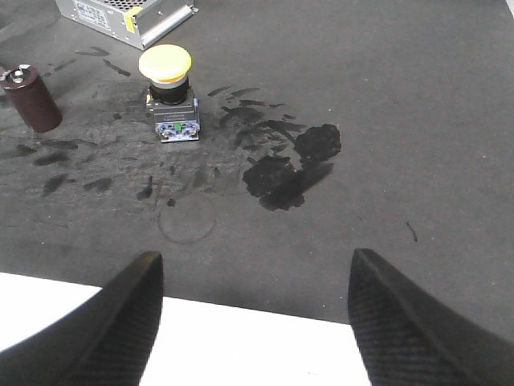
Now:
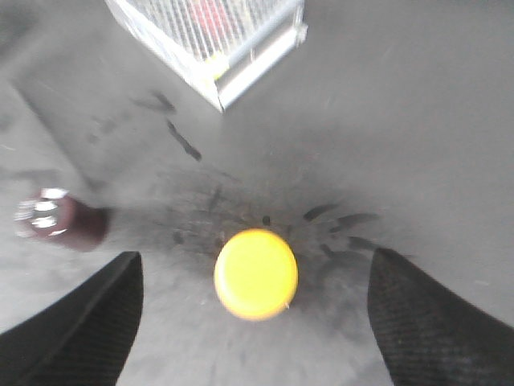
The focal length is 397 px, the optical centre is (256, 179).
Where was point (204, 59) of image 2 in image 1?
[126, 9]
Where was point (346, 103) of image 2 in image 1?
[229, 39]
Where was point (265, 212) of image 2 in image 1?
hidden
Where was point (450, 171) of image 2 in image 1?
[300, 62]
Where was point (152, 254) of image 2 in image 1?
[98, 126]
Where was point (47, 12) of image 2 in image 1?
[12, 18]
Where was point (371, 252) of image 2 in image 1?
[256, 105]
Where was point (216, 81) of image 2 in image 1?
[136, 19]
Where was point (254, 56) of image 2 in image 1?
[162, 15]
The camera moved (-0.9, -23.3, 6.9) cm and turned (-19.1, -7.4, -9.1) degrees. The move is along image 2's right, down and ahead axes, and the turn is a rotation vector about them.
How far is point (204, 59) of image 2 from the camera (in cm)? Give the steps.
In image 1: (126, 9)
Lens distortion: small
Corrected for the turn = (126, 9) rotated by (19.1, 7.4, 9.1) degrees = (202, -192)
Parallax in y = -192 − 59 = -251 px
Pixels from centre = -192 − 179 = -371 px
Depth = (focal length × move down − pixels from centre × move ahead) ÷ parallax = (397 × (-23.3) − (-371) × 6.9) ÷ (-251) = (-9250.1 − (-2559.9)) ÷ (-251) = -6690.2 ÷ (-251) = 26.7 cm
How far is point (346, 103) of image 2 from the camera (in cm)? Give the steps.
In image 1: (229, 39)
Lens distortion: small
Corrected for the turn = (229, 39) rotated by (19.1, 7.4, 9.1) degrees = (320, -136)
Parallax in y = -136 − 103 = -239 px
Pixels from centre = -136 − 179 = -315 px
Depth = (focal length × move down − pixels from centre × move ahead) ÷ parallax = (397 × (-23.3) − (-315) × 6.9) ÷ (-239) = (-9250.1 − (-2173.5)) ÷ (-239) = -7076.6 ÷ (-239) = 29.6 cm
